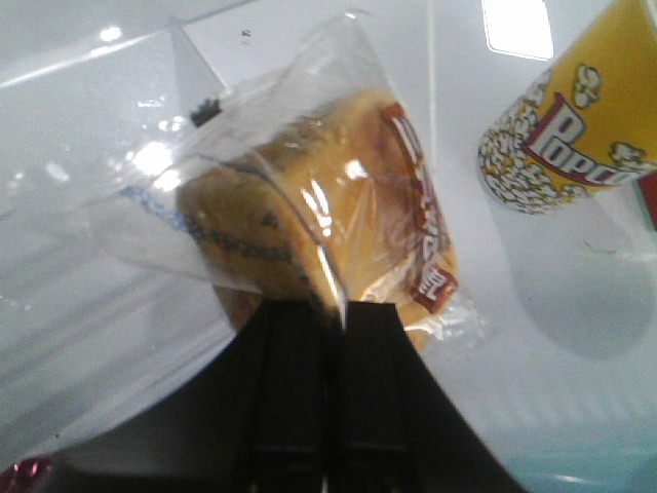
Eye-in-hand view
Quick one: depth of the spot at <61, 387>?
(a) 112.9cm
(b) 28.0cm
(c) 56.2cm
b
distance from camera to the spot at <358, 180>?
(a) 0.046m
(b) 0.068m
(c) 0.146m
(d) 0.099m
c
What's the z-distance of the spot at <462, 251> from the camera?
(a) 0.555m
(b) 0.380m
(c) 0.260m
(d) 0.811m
b
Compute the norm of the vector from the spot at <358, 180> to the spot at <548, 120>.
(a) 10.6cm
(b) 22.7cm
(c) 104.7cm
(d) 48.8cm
b
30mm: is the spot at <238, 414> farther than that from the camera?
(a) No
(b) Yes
b
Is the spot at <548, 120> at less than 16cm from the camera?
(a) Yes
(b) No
b
